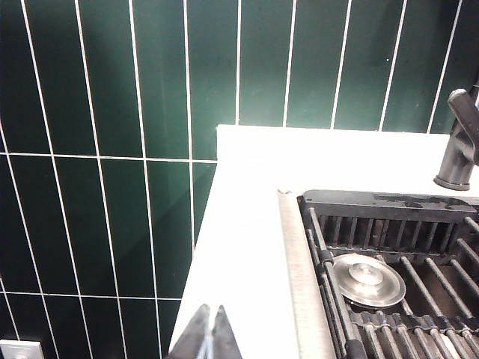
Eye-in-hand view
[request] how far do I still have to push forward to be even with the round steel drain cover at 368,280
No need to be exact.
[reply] About 21 cm.
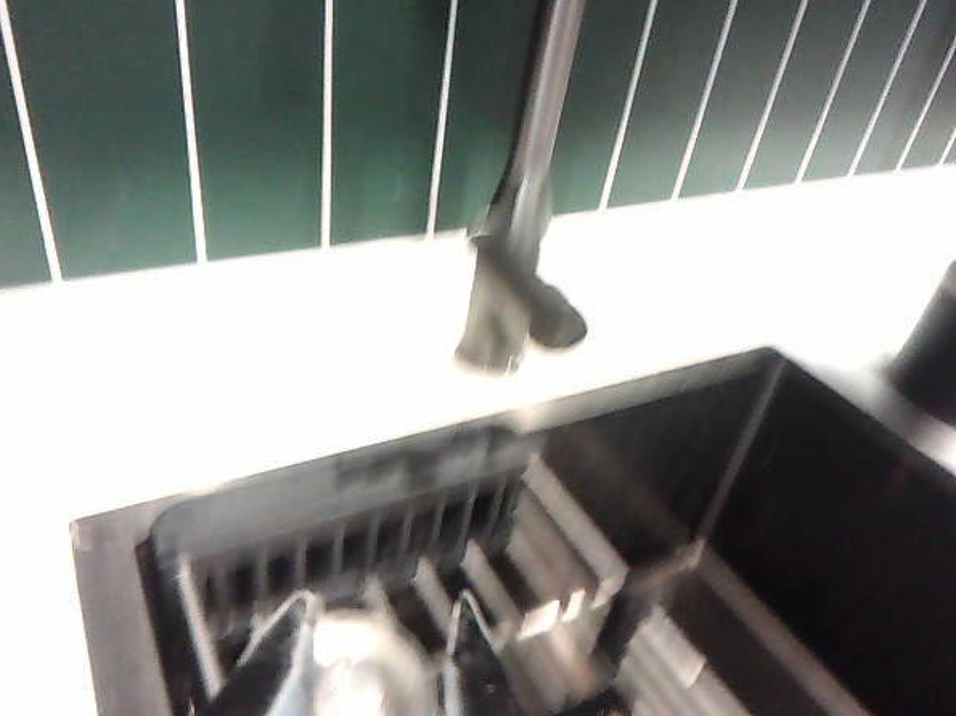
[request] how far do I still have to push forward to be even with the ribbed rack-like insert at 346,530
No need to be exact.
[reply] About 22 cm.
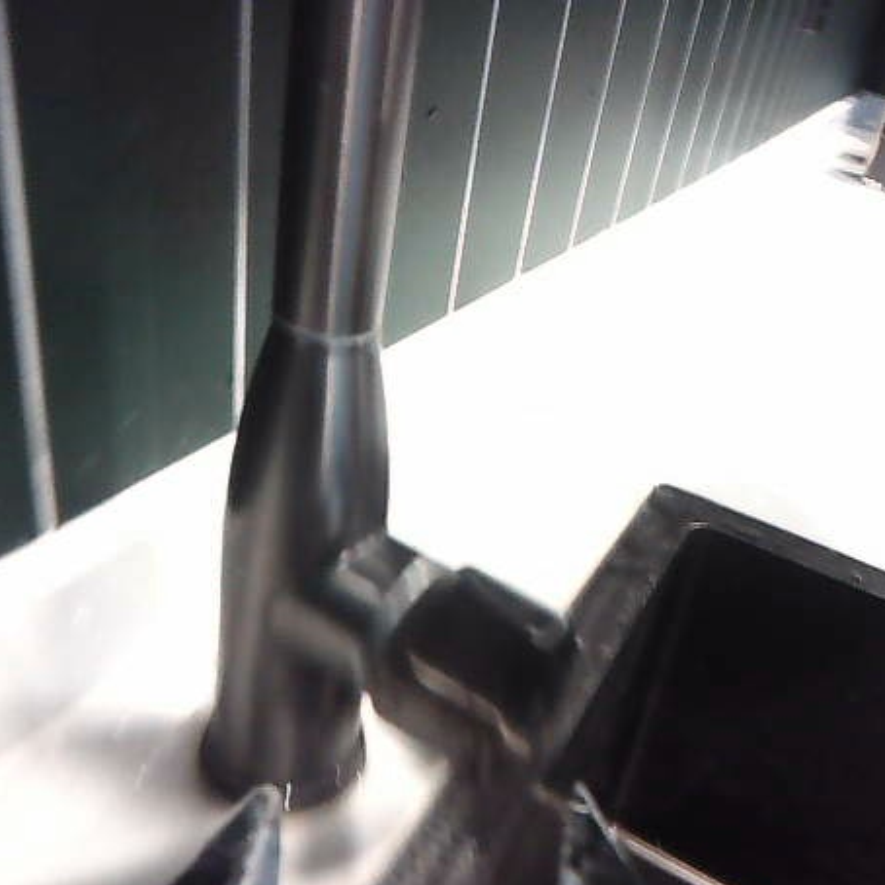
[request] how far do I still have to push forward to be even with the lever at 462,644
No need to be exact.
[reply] About 9 cm.
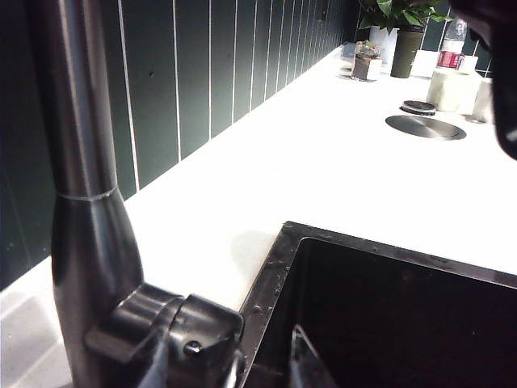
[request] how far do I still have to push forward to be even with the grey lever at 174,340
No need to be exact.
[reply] About 5 cm.
